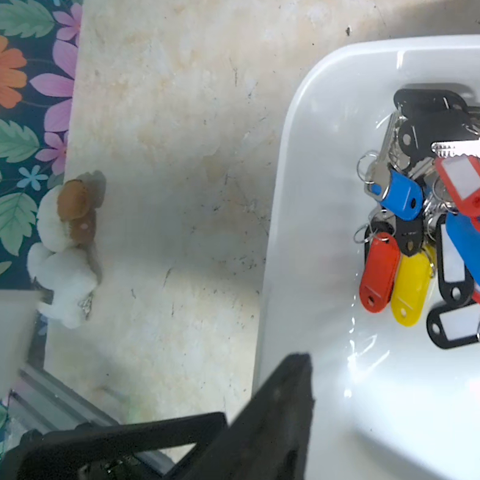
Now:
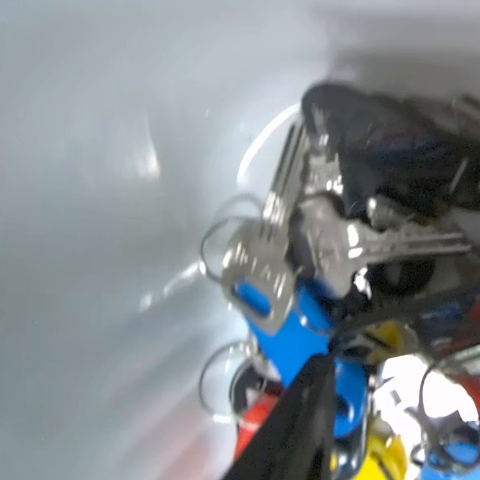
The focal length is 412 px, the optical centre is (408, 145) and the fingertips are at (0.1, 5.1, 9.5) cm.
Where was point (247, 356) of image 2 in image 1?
[372, 216]
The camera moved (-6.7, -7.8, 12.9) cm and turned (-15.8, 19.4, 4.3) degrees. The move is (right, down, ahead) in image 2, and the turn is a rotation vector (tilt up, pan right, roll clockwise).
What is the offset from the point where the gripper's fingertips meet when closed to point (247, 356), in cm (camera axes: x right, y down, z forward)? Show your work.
In image 1: (372, 216)
Lens distortion: small
Without the rotation = (372, 216) rotated by (15.8, -19.4, -4.3) degrees = (223, 110)
Parallax in y = 110 − 356 = -246 px
Pixels from centre = 110 − 145 = -35 px
Depth = (focal length × move down − pixels from centre × move ahead) / parallax = (412 × (-7.8) − (-35) × 12.9) / (-246) = (-3213.6 − (-451.5)) / (-246) = -2762.1 / (-246) = 11.2 cm
Right of the camera ≈ -4.4 cm
Down from the camera ≈ 5.4 cm
From the fingertips = (right, down, depth) − fingertips = (-4.4, 5.4, 11.2) − (0.1, 5.1, 9.5) = (-4.5, 0.3, 1.7) cm
Between the fingers? maybe
